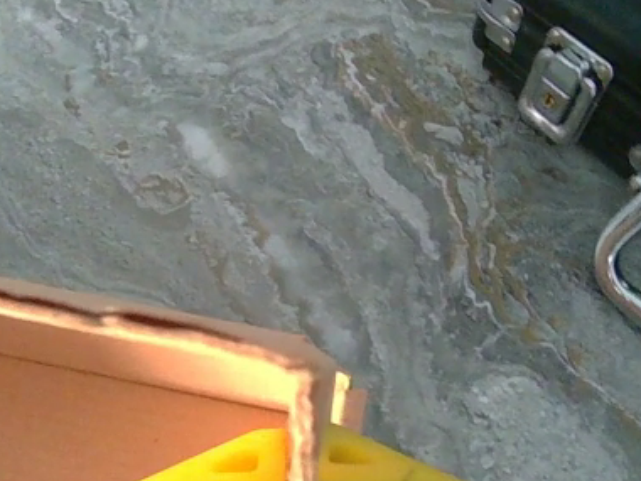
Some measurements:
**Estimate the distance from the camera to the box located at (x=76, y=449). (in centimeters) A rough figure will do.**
18cm

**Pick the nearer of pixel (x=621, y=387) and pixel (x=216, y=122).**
pixel (x=621, y=387)

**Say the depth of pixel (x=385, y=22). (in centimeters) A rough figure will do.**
30cm

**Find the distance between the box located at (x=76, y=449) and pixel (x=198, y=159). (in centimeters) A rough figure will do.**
12cm

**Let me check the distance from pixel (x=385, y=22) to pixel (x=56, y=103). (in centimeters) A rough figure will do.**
15cm

